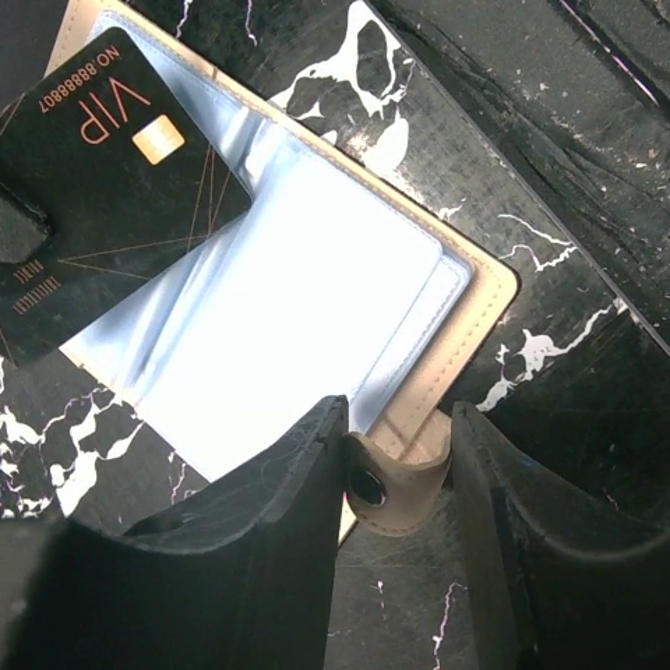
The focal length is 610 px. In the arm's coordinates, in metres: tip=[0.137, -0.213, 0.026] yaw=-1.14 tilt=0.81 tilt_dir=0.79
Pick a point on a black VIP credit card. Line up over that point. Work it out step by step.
Black VIP credit card: at (94, 145)
Going straight down, the gripper lands at: (410, 403)
Offset right in the picture ≈ -0.078 m
Offset up in the picture ≈ 0.067 m
Picture right, in the arm's axes = (cos(yaw), sin(yaw)) = (cos(-1.14), sin(-1.14)) = (0.418, -0.909)
Picture up, in the arm's axes = (-sin(yaw), cos(yaw)) = (0.909, 0.418)
Move = offset right × picture right + offset up × picture up = -0.078 × (0.418, -0.909) + 0.067 × (0.909, 0.418) = (0.028, 0.099) m
New position = tip + move = (0.137, -0.213) + (0.028, 0.099) = (0.165, -0.114) m
Length of the move = √(0.028² + 0.099²) = 0.103 m
Lined up to begin with (within 0.02 m)? 0.103 ≥ 0.02, so no
